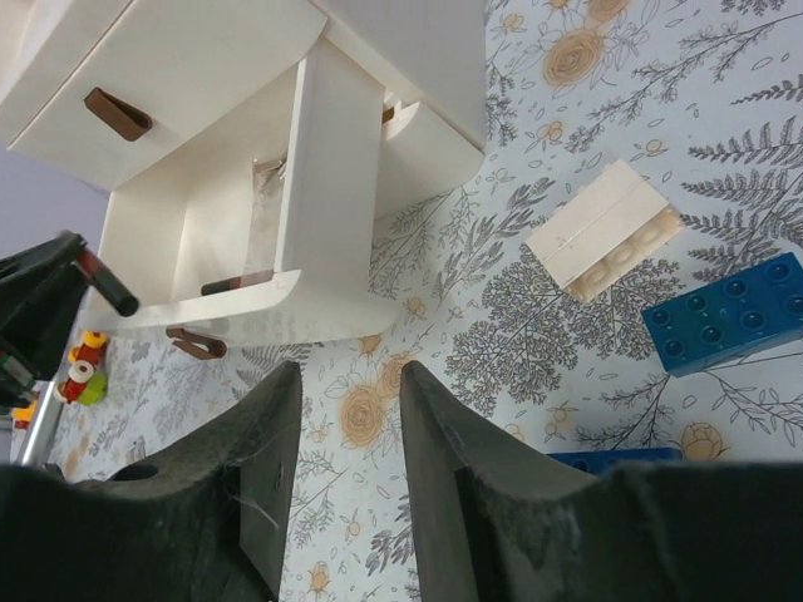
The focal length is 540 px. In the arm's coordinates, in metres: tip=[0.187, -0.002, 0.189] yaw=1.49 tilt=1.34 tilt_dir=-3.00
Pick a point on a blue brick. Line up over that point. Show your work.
Blue brick: pixel (752, 312)
Going straight down, the gripper lands at: (605, 438)
Error right in the picture ~ 0.077 m
Error up in the picture ~ 0.042 m
Picture right, in the arm's axes = (cos(yaw), sin(yaw)) = (cos(1.49), sin(1.49)) = (0.081, 0.997)
Picture up, in the arm's axes = (-sin(yaw), cos(yaw)) = (-0.997, 0.081)
Move = error right * picture right + error up * picture up = 0.077 * (0.081, 0.997) + 0.042 * (-0.997, 0.081) = (-0.036, 0.080) m
Goal = tip + move = (0.187, -0.002) + (-0.036, 0.080) = (0.151, 0.078) m
Distance to move = sqrt((-0.036)**2 + 0.080**2) = 0.088 m
Lined up before moving (within 0.02 m)? 0.088 >= 0.02, so no
